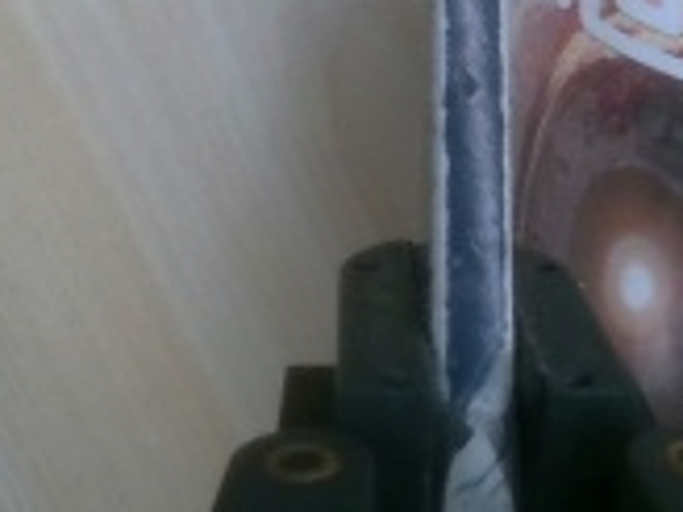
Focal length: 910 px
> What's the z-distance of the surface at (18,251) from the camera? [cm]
Estimated at 19 cm.
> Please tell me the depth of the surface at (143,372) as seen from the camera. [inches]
Approximately 7 in.
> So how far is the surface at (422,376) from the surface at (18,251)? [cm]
My estimate is 14 cm.
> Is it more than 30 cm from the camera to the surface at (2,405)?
Nope
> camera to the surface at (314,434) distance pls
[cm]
The depth is 7 cm.
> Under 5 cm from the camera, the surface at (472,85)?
Nope
